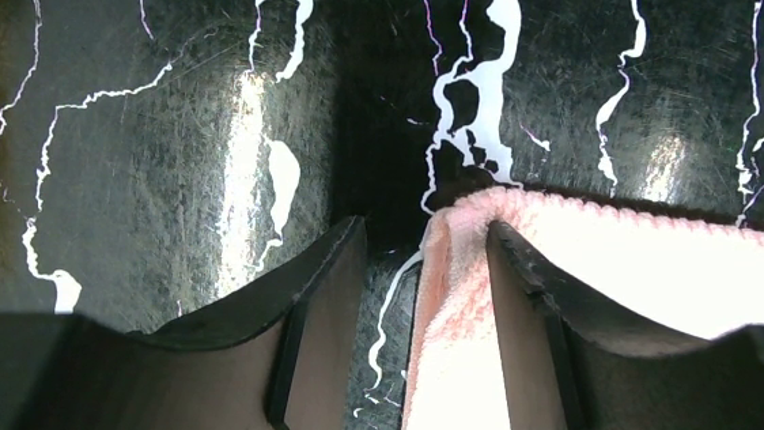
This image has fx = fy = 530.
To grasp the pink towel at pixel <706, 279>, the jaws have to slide right.
